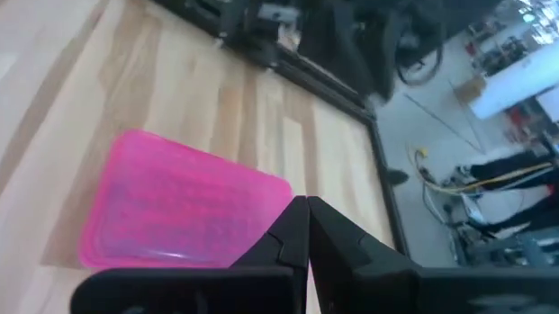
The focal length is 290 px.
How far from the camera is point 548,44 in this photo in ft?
12.937

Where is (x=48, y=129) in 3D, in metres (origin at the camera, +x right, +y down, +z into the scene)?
(-0.229, -0.028, 0.286)

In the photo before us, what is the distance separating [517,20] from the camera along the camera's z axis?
4108 mm

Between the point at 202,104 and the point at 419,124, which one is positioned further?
the point at 419,124

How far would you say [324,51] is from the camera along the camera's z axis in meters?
0.246

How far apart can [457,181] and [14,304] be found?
12.965 ft

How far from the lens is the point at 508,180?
3003 mm

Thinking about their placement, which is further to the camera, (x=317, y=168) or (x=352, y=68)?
(x=317, y=168)

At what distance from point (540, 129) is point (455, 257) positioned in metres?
2.858

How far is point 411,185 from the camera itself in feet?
9.165

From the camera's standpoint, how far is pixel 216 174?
0.305m

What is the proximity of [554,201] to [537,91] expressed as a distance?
2.313 m

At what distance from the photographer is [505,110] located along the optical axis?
437.2 centimetres

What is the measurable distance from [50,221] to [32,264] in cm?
3.7

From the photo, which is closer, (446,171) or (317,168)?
(317,168)

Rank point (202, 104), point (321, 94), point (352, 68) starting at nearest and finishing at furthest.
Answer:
point (352, 68), point (202, 104), point (321, 94)

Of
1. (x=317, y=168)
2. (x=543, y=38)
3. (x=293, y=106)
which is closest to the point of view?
(x=317, y=168)

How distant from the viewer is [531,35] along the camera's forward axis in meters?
4.023

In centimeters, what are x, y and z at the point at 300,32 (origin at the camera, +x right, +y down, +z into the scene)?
(1.8, -10.8, 25.4)

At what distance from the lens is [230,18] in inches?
19.98

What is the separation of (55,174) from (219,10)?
0.396 m

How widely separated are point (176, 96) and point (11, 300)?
10.79 inches

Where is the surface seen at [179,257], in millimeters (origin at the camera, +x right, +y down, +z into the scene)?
(-85, 86, 248)
